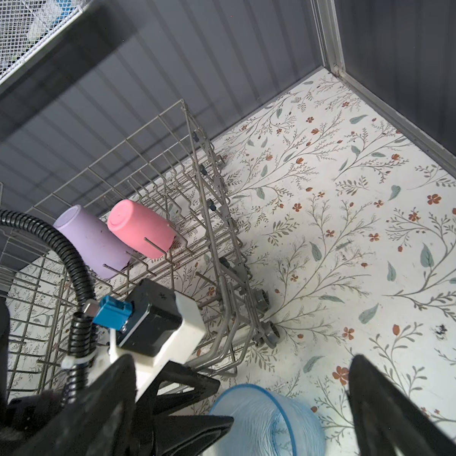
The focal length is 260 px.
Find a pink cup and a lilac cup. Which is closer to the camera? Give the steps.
Pink cup: at (135, 222), depth ≈ 43.5 cm
Lilac cup: at (102, 249), depth ≈ 48.2 cm
Depths: 43.5 < 48.2
Closer to the camera: pink cup
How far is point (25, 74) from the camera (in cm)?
52.6
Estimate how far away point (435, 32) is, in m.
0.333
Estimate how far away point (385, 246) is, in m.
0.357
